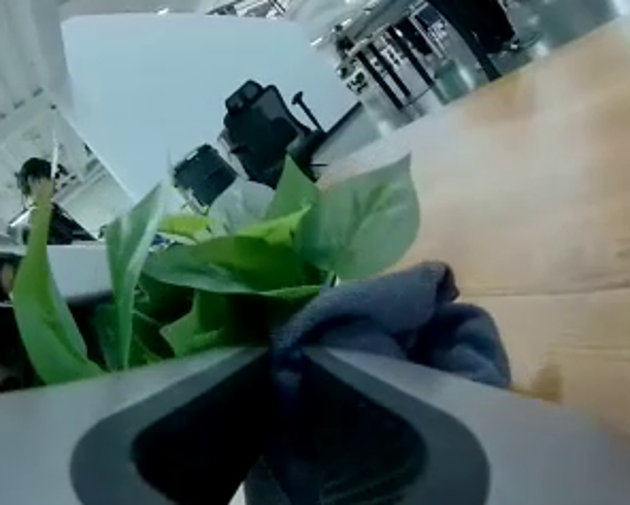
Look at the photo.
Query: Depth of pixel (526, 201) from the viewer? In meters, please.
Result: 0.253 meters
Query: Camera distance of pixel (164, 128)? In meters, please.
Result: 3.051 meters
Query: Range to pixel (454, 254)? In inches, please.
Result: 11.1 inches
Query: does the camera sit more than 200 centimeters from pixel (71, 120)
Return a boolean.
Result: true
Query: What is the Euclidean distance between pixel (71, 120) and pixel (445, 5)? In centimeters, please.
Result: 328.7 centimeters
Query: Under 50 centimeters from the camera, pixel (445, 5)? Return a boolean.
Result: false
